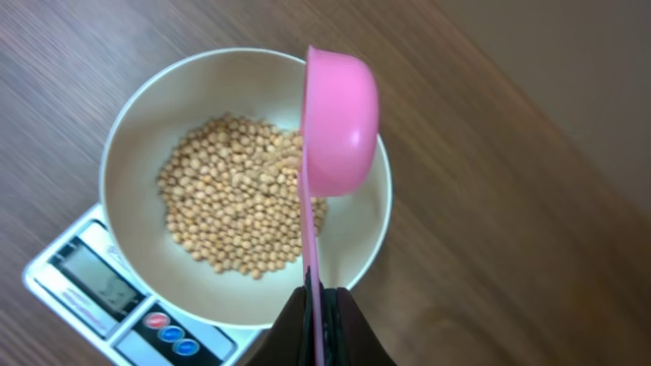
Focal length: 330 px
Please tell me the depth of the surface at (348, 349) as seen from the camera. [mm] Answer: 60 mm.
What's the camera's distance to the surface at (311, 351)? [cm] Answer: 7.5 cm.
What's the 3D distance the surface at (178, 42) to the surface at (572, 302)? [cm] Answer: 49.6 cm.
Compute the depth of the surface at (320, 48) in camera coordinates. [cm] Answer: 34.5 cm.
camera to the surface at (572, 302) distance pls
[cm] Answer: 36.8 cm.
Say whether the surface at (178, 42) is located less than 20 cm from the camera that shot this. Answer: No.
